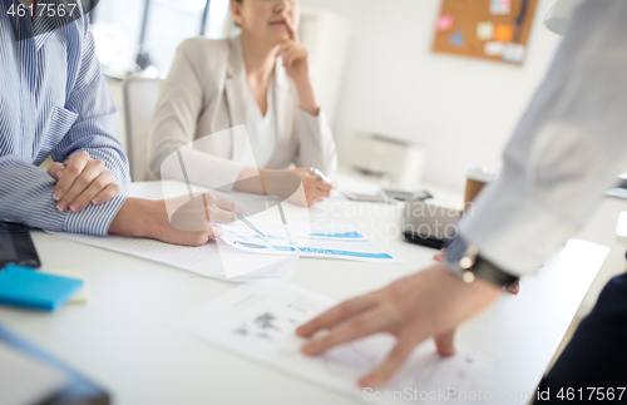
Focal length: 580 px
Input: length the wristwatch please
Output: Around 2.4 inches long.
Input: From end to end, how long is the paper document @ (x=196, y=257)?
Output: 10.9 inches or so.
